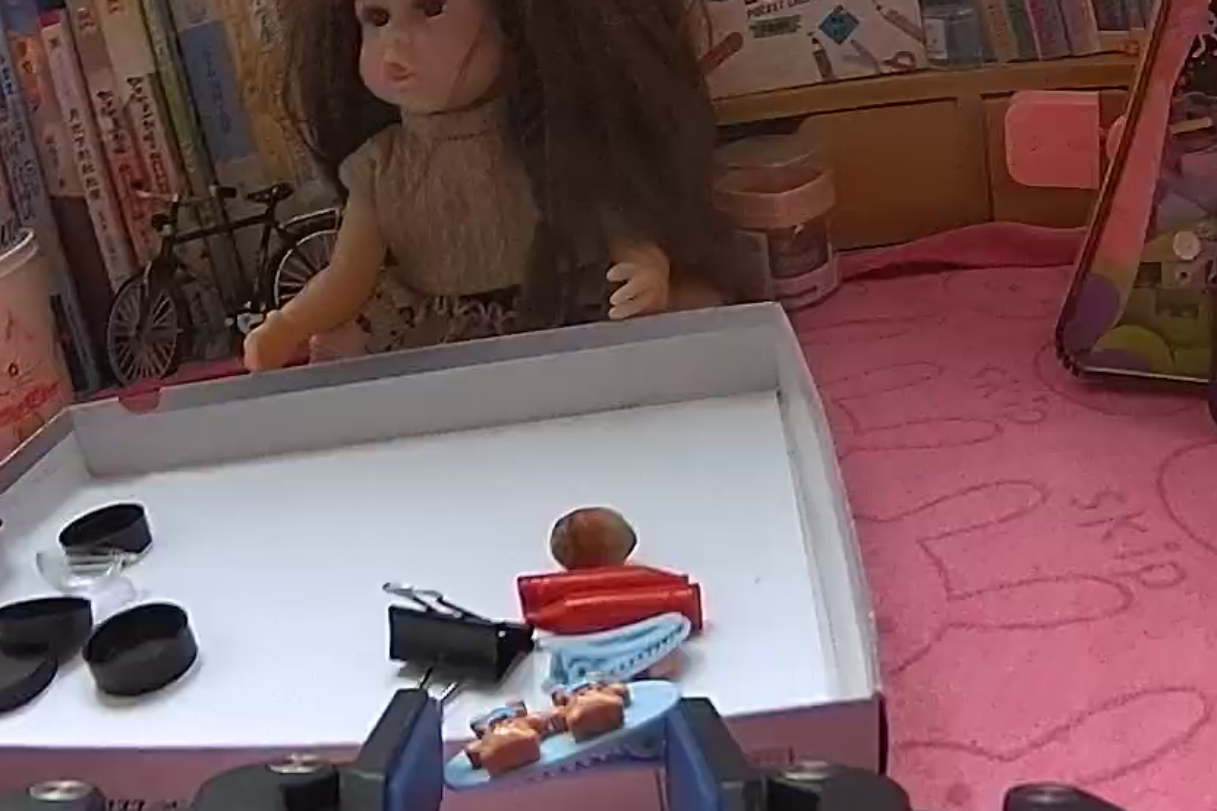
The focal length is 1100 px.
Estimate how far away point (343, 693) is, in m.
0.28
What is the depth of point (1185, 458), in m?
0.30
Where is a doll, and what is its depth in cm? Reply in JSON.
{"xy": [494, 81], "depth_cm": 42.2}
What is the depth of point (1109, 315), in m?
0.35
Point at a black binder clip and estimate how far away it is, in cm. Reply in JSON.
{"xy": [437, 636], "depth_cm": 27.7}
